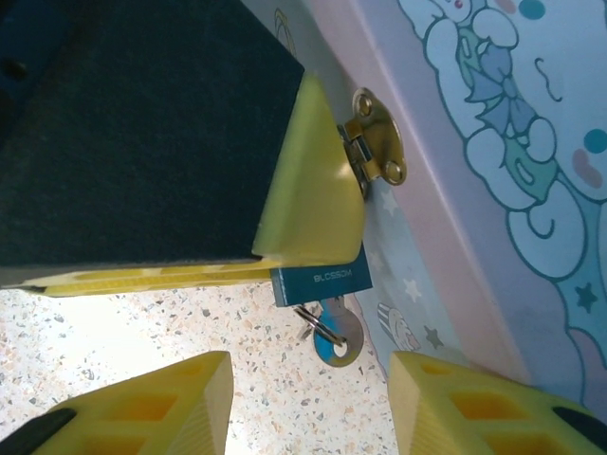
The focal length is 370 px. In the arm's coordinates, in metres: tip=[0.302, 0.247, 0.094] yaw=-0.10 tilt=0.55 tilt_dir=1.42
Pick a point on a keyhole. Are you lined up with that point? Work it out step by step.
Keyhole: at (20, 70)
Where the gripper would land: (305, 320)
Gap right in the image ≈ -0.038 m
Gap up in the image ≈ 0.051 m
Image right, in the arm's axes = (cos(yaw), sin(yaw)) = (cos(-0.10), sin(-0.10)) = (0.995, -0.100)
Image up, in the arm's axes = (-sin(yaw), cos(yaw)) = (0.100, 0.995)
Move = gap right × image right + gap up × image up = -0.038 × (0.995, -0.100) + 0.051 × (0.100, 0.995) = (-0.033, 0.055) m
Goal = tip + move = (0.302, 0.247) + (-0.033, 0.055) = (0.269, 0.302) m
Distance to move = √((-0.033)² + 0.055²) = 0.064 m
Lined up (within 0.02 m)? 0.064 ≥ 0.02, so no
